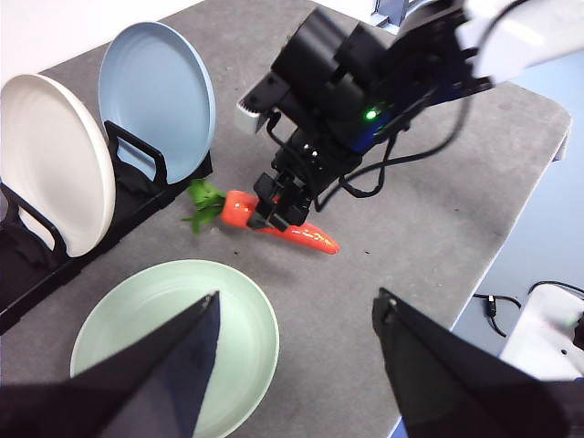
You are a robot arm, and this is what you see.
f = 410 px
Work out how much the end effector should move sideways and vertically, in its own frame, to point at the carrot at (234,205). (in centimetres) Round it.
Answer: Aligning the claw with the carrot at (234,205) in the gripper's own frame takes 8 centimetres to the left and 9 centimetres down.
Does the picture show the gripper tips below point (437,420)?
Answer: No.
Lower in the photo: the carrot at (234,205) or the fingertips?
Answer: In the photo, the fingertips appear lower than the carrot at (234,205).
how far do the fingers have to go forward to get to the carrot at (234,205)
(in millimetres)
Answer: 372 millimetres or so.
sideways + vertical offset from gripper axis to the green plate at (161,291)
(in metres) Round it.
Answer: To line the gripper up with the green plate at (161,291) in its own frame, it should move 0.16 metres to the left and 0.17 metres down.
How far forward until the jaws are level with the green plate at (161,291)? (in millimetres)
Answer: Approx. 300 millimetres.
